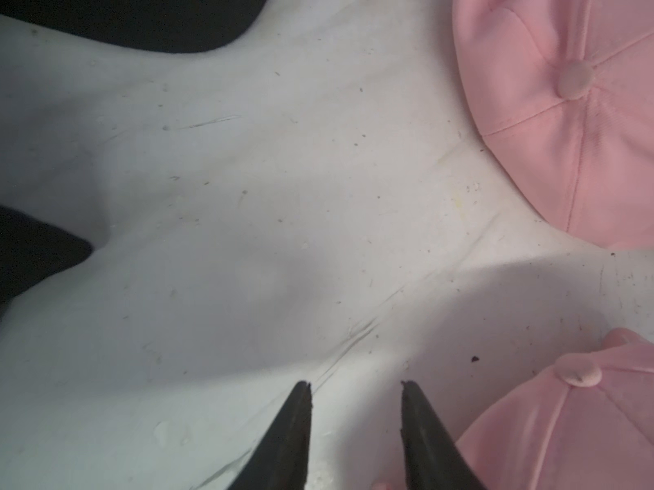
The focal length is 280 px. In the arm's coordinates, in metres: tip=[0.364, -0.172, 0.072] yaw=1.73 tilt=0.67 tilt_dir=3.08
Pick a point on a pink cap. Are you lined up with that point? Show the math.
Pink cap: at (639, 414)
Spot straight below the gripper: (343, 362)
Gap right in the image ≈ 0.100 m
Gap up in the image ≈ -0.008 m
Image right, in the arm's axes = (cos(yaw), sin(yaw)) = (cos(1.73), sin(1.73)) = (-0.159, 0.987)
Image up, in the arm's axes = (-sin(yaw), cos(yaw)) = (-0.987, -0.159)
Move = gap right × image right + gap up × image up = 0.100 × (-0.159, 0.987) + (-0.008) × (-0.987, -0.159) = (-0.008, 0.100) m
Target = tip + move = (0.364, -0.172) + (-0.008, 0.100) = (0.356, -0.072) m
Length of the move = √((-0.008)² + 0.100²) = 0.100 m
Lined up (within 0.02 m)? 0.100 ≥ 0.02, so no
